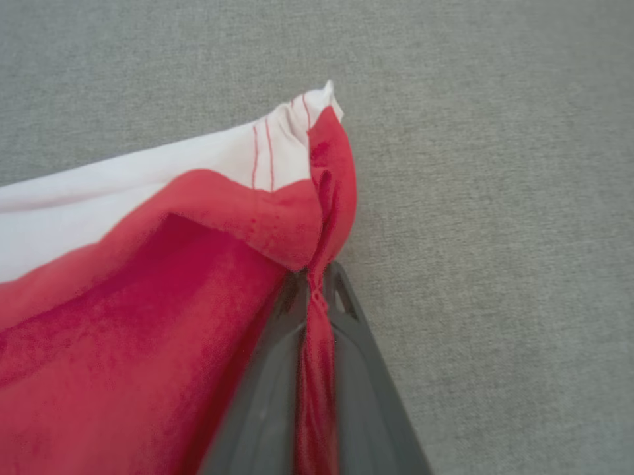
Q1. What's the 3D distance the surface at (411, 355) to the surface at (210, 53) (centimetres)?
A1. 16.4 cm

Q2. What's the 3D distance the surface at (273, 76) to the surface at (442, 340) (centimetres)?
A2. 13.8 cm

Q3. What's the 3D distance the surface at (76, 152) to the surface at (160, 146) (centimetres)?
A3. 3.8 cm

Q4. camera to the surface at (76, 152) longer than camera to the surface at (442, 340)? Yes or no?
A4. Yes

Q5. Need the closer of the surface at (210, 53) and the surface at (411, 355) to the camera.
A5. The surface at (411, 355)

